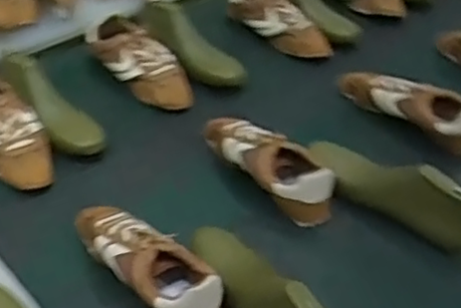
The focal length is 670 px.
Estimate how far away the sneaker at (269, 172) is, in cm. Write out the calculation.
Edge pixels: (214, 118), (329, 219)
Real size parallel to the image plane: about 22.2 cm
Apparent size = sqrt((329 - 214)^2 + (219 - 118)^2) = 153 px
Distance = focal length * real size / apparent size = 670 * 22.2 / 153 = 97.2 cm
